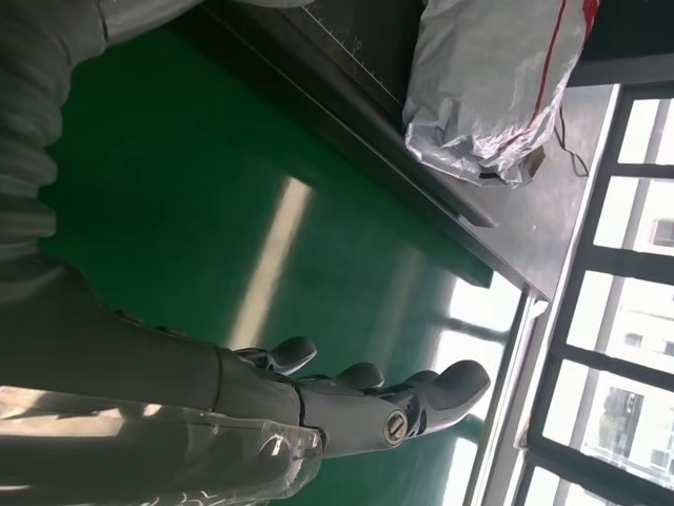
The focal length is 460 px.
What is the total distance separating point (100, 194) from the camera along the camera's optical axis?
0.25 metres

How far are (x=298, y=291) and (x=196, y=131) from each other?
5.49 inches

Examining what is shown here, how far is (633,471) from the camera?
1541 millimetres

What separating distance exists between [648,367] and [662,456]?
0.31m

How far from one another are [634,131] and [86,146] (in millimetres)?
2233

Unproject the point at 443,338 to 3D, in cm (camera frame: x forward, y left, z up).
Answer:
(51.2, -12.3, -9.8)

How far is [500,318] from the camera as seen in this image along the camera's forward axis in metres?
0.60

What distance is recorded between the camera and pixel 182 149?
0.913 feet

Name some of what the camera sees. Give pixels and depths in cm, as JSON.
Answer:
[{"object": "package", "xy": [494, 80], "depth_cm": 24.1}]

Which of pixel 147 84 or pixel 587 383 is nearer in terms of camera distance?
pixel 147 84

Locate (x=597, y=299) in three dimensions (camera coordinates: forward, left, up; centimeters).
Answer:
(177.5, -106.3, -19.1)

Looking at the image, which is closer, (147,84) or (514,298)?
(147,84)

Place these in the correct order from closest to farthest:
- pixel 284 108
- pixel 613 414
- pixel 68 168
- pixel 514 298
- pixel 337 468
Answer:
pixel 68 168
pixel 284 108
pixel 337 468
pixel 514 298
pixel 613 414

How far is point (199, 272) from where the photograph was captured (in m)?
0.30

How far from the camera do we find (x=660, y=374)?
157.1 centimetres

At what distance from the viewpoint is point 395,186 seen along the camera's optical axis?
37.5 cm

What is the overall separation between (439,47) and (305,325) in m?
0.22

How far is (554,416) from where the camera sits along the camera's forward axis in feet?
5.77
